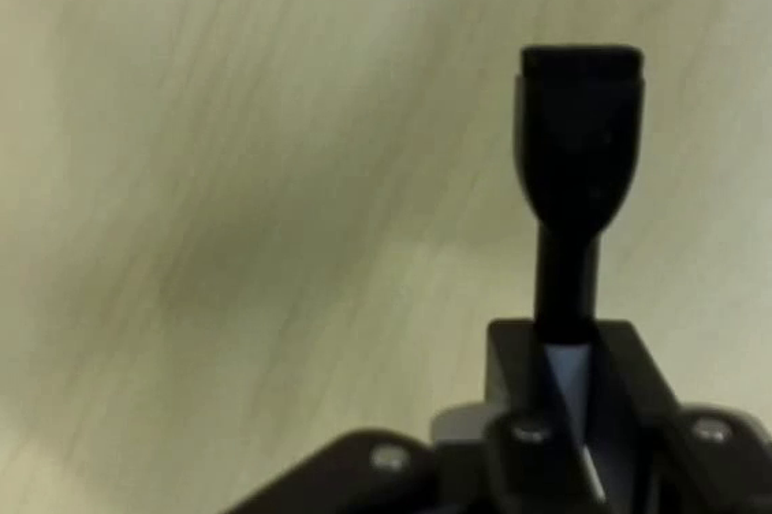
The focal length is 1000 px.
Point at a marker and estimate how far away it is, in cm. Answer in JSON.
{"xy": [580, 153], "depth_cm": 15.6}
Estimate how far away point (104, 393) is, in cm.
30.9
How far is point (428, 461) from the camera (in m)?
0.121
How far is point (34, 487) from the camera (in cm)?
31.9
